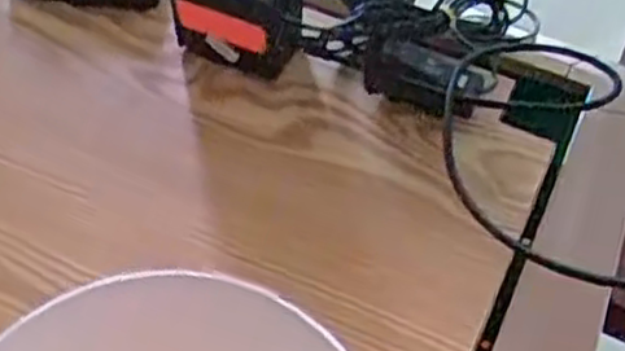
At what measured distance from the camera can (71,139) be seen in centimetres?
60.4

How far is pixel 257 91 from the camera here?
63.1 centimetres

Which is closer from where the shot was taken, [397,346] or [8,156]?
[397,346]

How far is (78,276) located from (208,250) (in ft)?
0.245

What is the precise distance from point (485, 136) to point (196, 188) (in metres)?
0.193

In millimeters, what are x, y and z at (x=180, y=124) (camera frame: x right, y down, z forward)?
(-88, -34, 618)

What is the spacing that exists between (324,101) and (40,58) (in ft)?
0.661

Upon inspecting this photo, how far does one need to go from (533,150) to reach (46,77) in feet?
1.100

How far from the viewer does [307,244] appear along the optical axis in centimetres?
55.9

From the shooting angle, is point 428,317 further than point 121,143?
No

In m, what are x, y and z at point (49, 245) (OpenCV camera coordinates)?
(-0.153, 0.041, 0.549)

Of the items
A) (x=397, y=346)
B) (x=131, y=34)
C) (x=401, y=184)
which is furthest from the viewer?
(x=131, y=34)

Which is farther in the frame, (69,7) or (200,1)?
(69,7)

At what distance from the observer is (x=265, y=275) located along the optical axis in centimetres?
54.9

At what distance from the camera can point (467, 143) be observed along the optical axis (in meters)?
0.602

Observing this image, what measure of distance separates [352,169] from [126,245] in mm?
148

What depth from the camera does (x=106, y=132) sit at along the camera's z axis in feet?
1.995

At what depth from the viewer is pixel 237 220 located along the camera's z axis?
1.869 feet

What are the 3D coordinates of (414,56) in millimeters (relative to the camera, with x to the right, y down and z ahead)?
(70, -82, 621)

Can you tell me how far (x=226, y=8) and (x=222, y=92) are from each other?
6.1 cm

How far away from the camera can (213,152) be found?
23.78 inches

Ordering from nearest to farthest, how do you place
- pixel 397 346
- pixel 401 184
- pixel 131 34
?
pixel 397 346
pixel 401 184
pixel 131 34

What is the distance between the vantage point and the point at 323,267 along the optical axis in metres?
0.550
